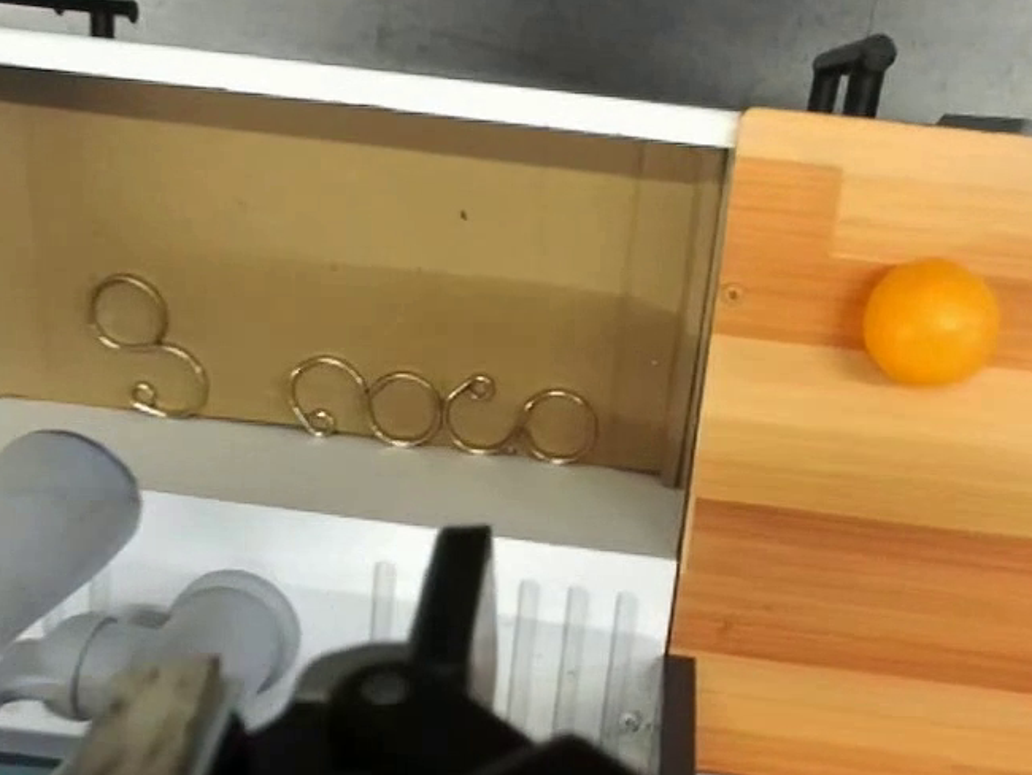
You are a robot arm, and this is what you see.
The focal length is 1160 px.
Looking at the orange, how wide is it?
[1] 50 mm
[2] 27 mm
[1]
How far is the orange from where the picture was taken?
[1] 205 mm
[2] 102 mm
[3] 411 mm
[3]
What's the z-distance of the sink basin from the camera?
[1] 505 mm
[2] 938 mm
[1]
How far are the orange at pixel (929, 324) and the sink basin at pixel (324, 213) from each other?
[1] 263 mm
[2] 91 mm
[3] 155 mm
[1]
